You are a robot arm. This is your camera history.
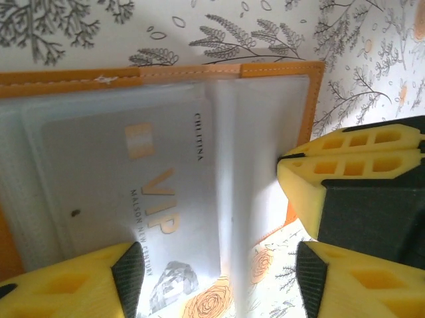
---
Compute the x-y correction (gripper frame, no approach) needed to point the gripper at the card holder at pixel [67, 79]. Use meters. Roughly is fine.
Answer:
0.05 meters to the left; 0.06 meters up
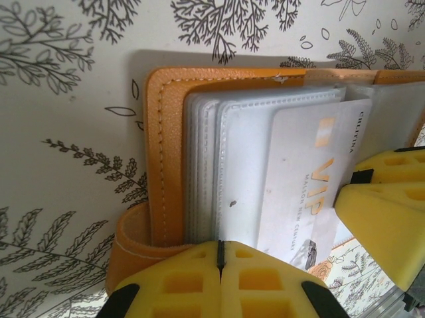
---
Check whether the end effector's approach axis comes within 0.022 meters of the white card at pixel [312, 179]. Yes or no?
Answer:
no
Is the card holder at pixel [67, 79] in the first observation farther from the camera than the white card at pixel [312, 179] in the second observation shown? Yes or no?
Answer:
no
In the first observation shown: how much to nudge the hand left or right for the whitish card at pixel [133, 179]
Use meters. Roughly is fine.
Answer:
0.03 meters to the left
